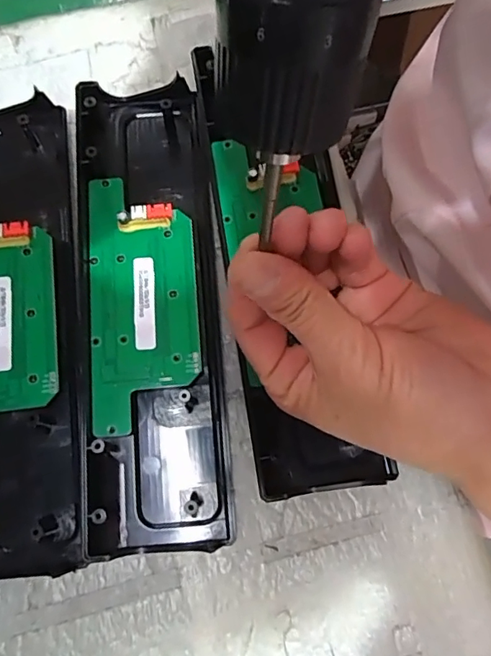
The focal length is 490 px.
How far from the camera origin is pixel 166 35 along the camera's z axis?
31.0 centimetres

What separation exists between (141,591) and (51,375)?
0.112m

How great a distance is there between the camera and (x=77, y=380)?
0.788ft

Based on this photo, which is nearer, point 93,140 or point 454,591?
point 454,591

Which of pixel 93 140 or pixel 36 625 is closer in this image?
pixel 36 625

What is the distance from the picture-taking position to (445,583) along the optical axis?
230 mm

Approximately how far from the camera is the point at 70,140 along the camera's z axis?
0.289 meters

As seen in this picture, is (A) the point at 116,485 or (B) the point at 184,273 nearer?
(A) the point at 116,485

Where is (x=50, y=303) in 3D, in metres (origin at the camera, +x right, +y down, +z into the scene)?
(-0.100, -0.012, 0.251)

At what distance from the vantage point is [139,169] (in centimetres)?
28.2

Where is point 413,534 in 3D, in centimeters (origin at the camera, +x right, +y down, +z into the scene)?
(8.1, 10.0, 23.6)

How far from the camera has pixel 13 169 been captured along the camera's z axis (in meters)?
0.281

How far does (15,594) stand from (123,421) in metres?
0.094

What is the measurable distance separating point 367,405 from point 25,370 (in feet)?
0.552

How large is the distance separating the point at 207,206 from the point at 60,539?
0.618 ft

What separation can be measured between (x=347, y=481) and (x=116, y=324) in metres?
0.138

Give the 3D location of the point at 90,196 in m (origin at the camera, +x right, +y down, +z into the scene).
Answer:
(-0.084, -0.071, 0.268)

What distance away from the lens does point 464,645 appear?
0.739ft

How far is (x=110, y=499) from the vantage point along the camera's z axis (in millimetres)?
230

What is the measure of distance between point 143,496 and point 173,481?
1.6 cm

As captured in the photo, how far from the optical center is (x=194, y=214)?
0.274m
